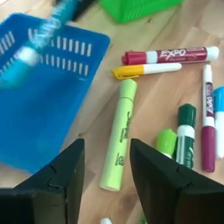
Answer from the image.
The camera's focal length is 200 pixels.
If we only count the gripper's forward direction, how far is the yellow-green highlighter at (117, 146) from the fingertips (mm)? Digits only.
68
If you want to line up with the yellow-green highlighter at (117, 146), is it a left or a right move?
right
